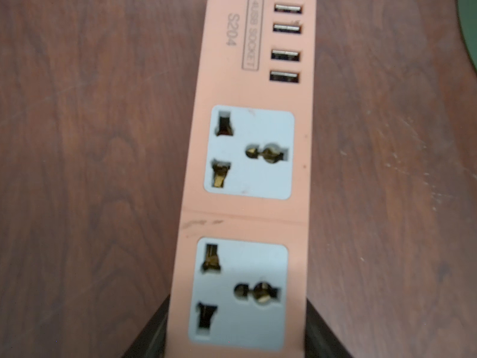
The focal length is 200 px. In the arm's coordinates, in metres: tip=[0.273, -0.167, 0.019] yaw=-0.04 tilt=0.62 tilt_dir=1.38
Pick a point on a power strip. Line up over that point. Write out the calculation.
Power strip: at (213, 307)
Where the gripper would land: (234, 287)
Gap right in the image ≈ -0.011 m
Gap up in the image ≈ 0.006 m (measured parallel to the ground, though from here the point appears below the landing spot)
Image right, in the arm's axes = (cos(yaw), sin(yaw)) = (cos(-0.04), sin(-0.04)) = (0.999, -0.040)
Image up, in the arm's axes = (-sin(yaw), cos(yaw)) = (0.040, 0.999)
Move = gap right × image right + gap up × image up = -0.011 × (0.999, -0.040) + 0.006 × (0.040, 0.999) = (-0.011, 0.006) m
New position = tip + move = (0.273, -0.167) + (-0.011, 0.006) = (0.262, -0.161) m
Length of the move = √((-0.011)² + 0.006²) = 0.013 m
Lined up before the move (within 0.02 m)? 0.013 < 0.02, so yes
